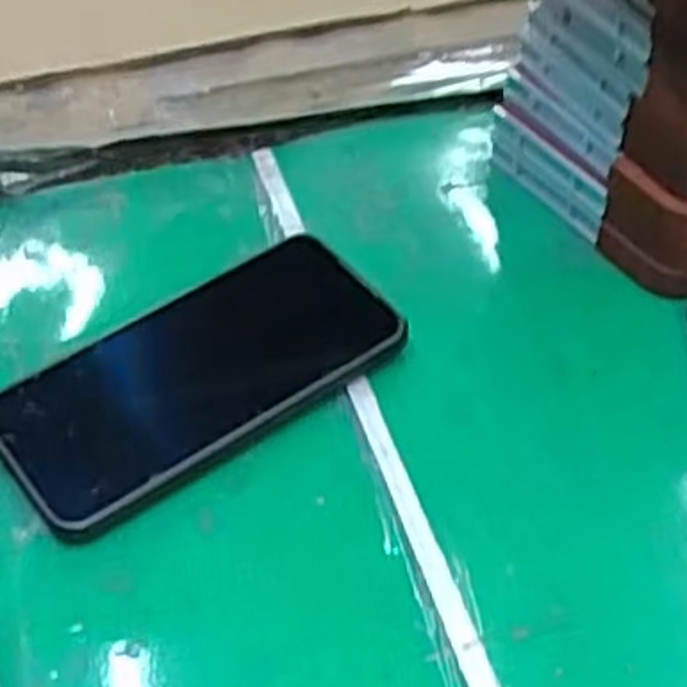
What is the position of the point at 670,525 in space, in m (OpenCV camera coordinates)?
(0.124, 0.069, 0.403)

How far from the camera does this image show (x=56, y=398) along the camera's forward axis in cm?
44.2

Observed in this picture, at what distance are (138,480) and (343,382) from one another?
0.091 meters

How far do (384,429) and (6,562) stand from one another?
149 mm

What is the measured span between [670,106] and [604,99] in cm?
4.6

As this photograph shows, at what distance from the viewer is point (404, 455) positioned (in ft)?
1.410

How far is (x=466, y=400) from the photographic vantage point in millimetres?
452

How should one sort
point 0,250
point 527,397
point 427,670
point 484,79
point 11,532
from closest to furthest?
point 427,670 → point 11,532 → point 527,397 → point 0,250 → point 484,79

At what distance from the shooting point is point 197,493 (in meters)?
0.422

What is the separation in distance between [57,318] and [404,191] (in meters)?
0.174

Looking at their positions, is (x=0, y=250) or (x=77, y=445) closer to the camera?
(x=77, y=445)

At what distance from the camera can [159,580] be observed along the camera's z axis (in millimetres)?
396

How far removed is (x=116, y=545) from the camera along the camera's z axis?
0.407 meters

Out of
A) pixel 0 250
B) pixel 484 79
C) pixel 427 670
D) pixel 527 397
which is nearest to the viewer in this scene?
pixel 427 670

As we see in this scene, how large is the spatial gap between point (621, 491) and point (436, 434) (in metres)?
0.077

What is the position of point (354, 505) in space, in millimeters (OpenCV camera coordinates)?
(5, 62, 412)

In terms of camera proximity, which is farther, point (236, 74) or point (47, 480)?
point (236, 74)

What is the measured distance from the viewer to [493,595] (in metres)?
0.389

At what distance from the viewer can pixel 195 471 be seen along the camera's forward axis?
42.3 centimetres

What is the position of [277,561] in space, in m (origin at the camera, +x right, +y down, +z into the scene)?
(-0.024, 0.080, 0.399)

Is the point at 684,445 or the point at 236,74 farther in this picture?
the point at 236,74

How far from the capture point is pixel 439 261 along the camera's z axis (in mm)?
512

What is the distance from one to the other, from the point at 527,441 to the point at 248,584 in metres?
0.124
